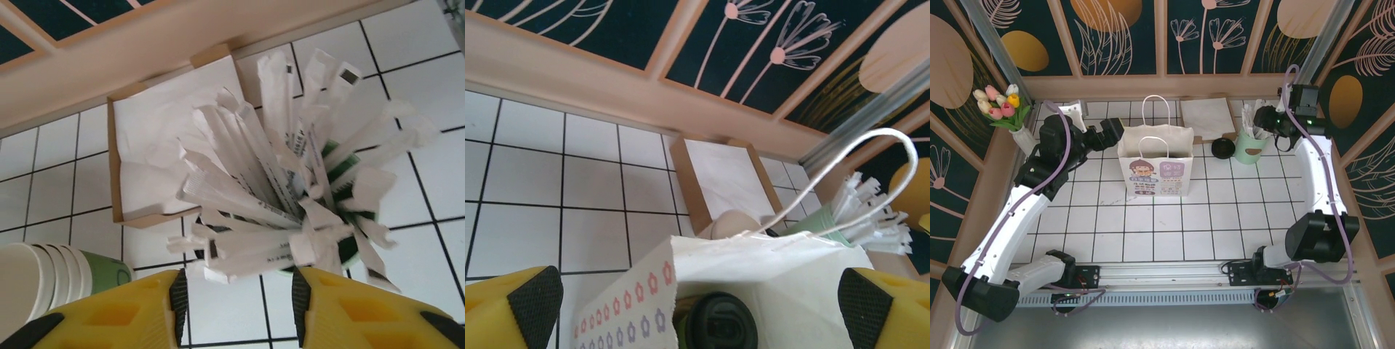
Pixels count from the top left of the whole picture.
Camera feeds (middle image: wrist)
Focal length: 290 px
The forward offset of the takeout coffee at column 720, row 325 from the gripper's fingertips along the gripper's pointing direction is 14.4 cm.
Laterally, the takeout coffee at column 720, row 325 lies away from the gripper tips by 2.6 cm to the right.
